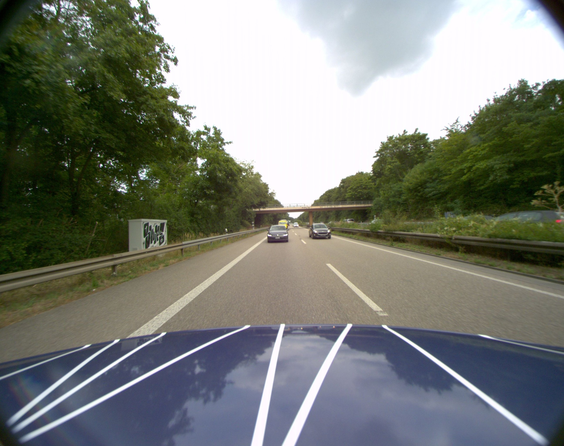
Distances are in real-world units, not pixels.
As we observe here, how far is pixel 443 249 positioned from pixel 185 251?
44.0 ft

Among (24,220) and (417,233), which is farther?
(417,233)

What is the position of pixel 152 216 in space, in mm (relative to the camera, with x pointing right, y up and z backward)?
(-8745, 569, -13232)

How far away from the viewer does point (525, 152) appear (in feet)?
64.7

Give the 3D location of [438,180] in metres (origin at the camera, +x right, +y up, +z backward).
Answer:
(24.28, 6.97, -30.84)

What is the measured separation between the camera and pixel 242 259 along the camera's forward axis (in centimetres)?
949

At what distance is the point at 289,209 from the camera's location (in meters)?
57.3

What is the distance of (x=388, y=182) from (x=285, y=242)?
2047 inches

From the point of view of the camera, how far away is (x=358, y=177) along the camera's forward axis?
6450cm

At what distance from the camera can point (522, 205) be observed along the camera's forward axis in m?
20.0

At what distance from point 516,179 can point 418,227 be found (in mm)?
16539

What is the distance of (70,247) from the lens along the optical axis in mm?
7279

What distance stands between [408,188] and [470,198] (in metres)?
9.63

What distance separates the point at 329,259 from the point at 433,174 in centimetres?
3522

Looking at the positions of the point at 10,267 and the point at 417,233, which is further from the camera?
the point at 417,233

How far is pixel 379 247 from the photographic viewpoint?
11.9m

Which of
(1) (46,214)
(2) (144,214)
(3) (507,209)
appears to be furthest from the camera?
(3) (507,209)

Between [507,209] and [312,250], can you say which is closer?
[312,250]

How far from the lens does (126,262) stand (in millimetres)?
6455

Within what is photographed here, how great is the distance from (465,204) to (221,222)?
104ft

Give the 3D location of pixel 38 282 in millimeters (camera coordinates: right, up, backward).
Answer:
(-5123, -1203, -4144)

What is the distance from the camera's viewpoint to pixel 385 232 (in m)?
13.1

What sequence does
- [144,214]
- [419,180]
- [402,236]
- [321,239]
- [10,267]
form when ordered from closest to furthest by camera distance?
[10,267], [402,236], [144,214], [321,239], [419,180]
